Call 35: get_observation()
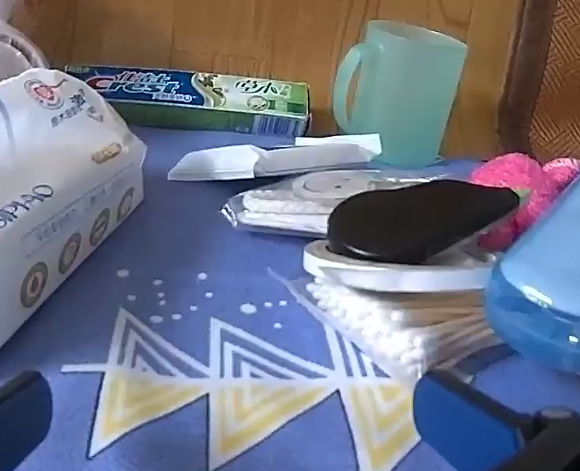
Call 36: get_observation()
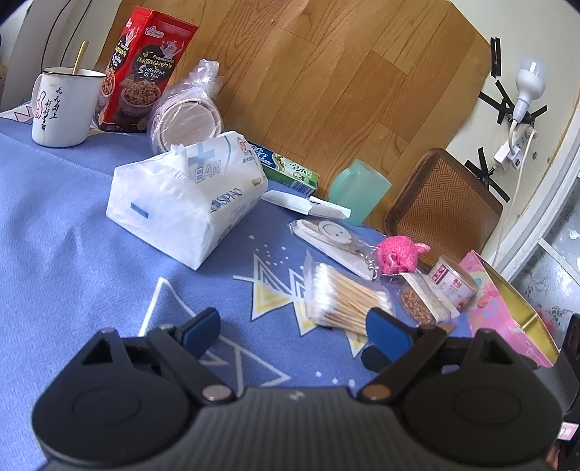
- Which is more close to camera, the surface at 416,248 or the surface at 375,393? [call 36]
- Checking the surface at 416,248 against the surface at 375,393, the one with less depth is the surface at 375,393.
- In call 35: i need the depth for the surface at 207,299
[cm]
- In camera coordinates, the surface at 207,299 has a depth of 22.7 centimeters.
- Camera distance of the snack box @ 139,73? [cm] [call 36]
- The snack box @ 139,73 lies at roughly 25.5 centimeters from the camera.
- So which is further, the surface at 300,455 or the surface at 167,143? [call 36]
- Of the two, the surface at 300,455 and the surface at 167,143, the farther is the surface at 167,143.
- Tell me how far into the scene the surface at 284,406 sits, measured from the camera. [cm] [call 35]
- The estimated depth of the surface at 284,406 from the camera is 18.1 centimeters.
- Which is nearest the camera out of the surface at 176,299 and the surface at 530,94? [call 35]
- Of the surface at 176,299 and the surface at 530,94, the camera is closer to the surface at 176,299.
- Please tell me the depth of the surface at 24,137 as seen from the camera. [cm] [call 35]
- The surface at 24,137 appears at a camera distance of 20.9 centimeters.
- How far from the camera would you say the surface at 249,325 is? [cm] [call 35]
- Looking through the camera, the surface at 249,325 is about 21.6 centimeters away.
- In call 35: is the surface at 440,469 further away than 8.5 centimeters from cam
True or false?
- True.
